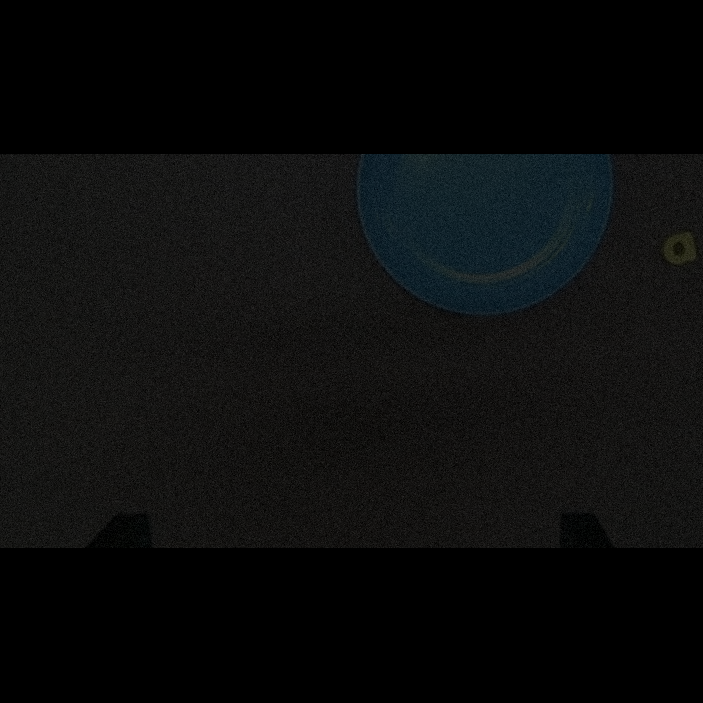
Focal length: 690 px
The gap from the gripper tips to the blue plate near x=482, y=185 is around 41 cm.
